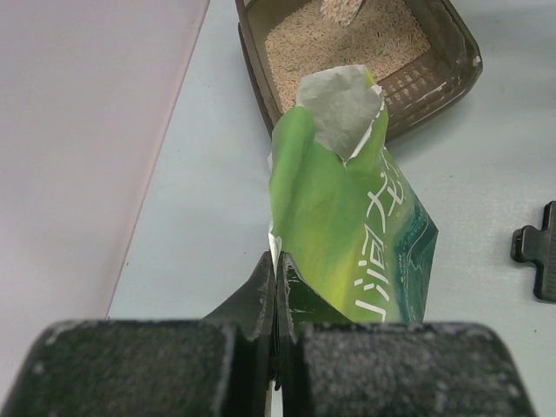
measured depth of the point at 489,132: 0.400 m
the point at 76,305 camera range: 0.528 m
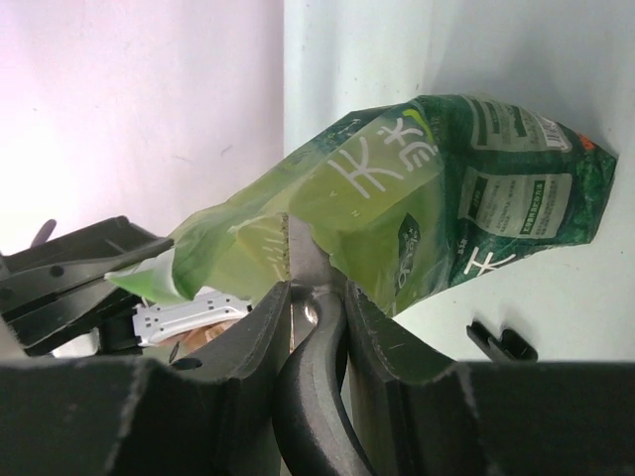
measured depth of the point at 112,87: 0.713 m
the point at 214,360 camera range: 0.073 m
